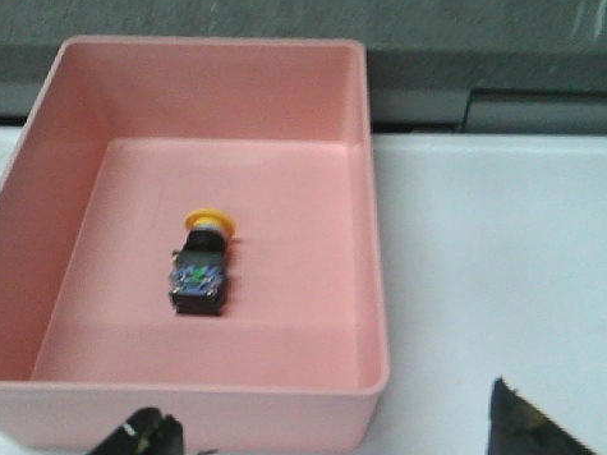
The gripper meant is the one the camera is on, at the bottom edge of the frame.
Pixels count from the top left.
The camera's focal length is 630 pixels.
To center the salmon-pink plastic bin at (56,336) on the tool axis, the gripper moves 189 mm left and 125 mm down.
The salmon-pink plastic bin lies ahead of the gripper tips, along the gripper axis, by 302 mm.
